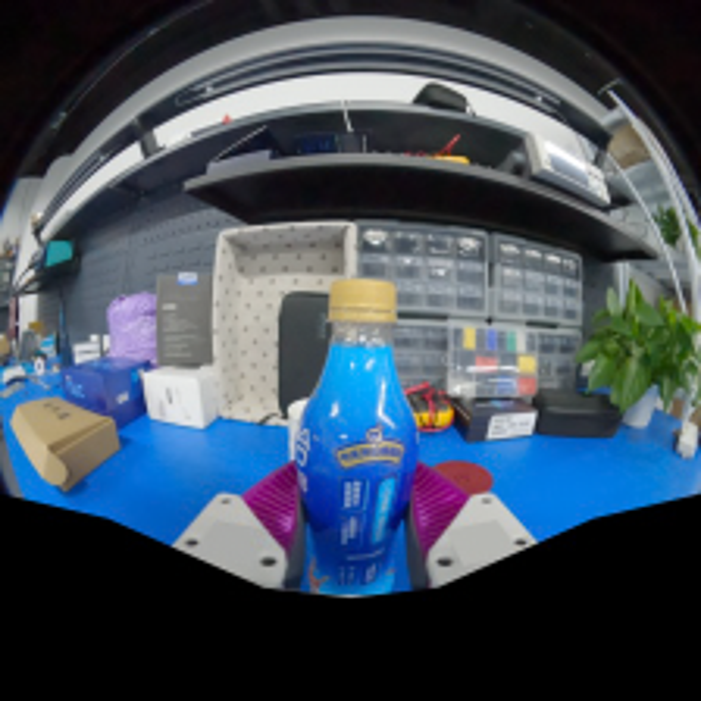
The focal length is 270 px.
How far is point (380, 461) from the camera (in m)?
0.094
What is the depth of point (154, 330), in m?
0.493
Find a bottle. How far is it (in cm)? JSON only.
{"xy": [355, 452], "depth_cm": 9.4}
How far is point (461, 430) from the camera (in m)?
0.432
